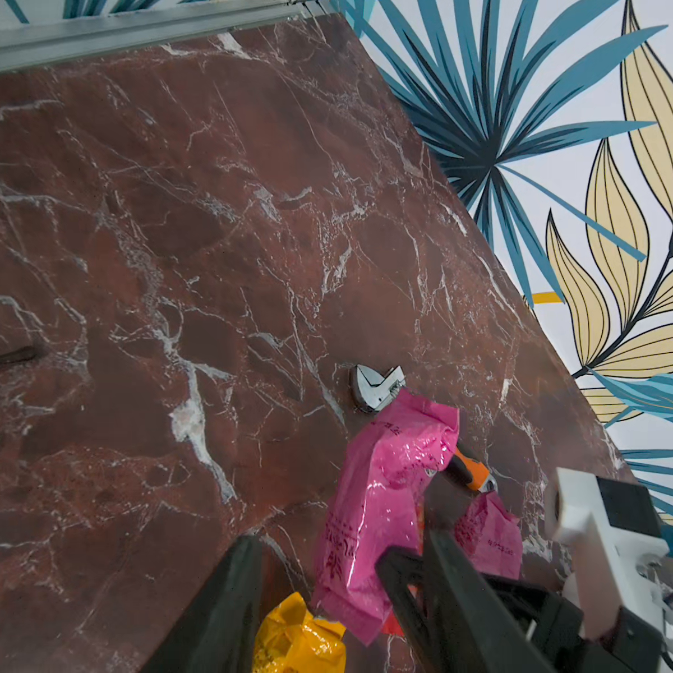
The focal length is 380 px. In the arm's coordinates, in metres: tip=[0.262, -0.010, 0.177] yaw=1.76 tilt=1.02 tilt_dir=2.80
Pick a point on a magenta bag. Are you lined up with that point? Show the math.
Magenta bag: pixel (404, 447)
Spot straight below the gripper: (156, 512)
Gap right in the picture ≈ 0.088 m
Gap up in the picture ≈ 0.031 m
Picture right, in the arm's axes = (cos(yaw), sin(yaw)) = (cos(1.76), sin(1.76)) = (-0.188, 0.982)
Picture up, in the arm's axes = (-sin(yaw), cos(yaw)) = (-0.982, -0.188)
Move = gap right × picture right + gap up × picture up = 0.088 × (-0.188, 0.982) + 0.031 × (-0.982, -0.188) = (-0.047, 0.081) m
New position = tip + move = (0.262, -0.010) + (-0.047, 0.081) = (0.215, 0.071) m
Distance to move = √((-0.047)² + 0.081²) = 0.094 m
Lined up (within 0.02 m)? 0.094 ≥ 0.02, so no
